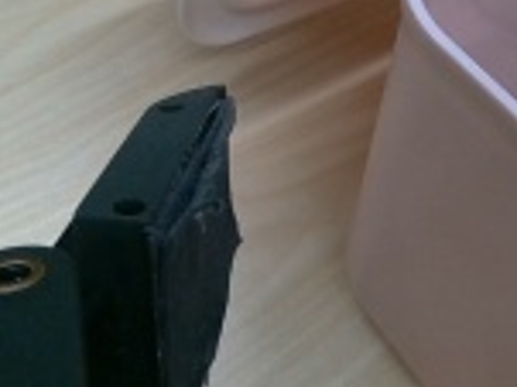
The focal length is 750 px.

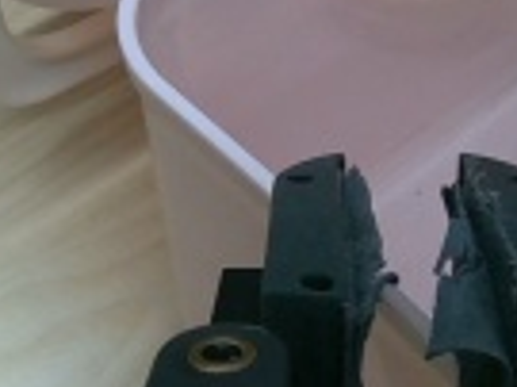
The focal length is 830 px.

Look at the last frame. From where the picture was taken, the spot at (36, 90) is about 11 inches away.
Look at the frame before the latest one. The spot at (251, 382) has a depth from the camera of 9 inches.
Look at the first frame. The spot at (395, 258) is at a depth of 8 inches.
